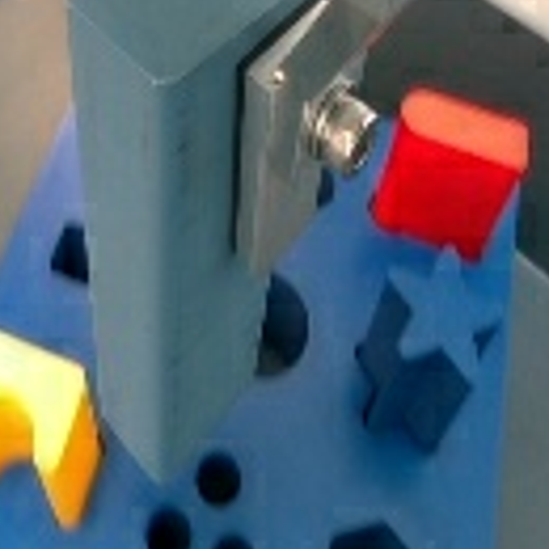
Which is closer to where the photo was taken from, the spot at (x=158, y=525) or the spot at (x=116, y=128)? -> The spot at (x=116, y=128).
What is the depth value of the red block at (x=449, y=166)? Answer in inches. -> Approx. 11.6 inches.
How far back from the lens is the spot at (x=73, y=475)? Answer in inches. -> Approx. 9.1 inches.
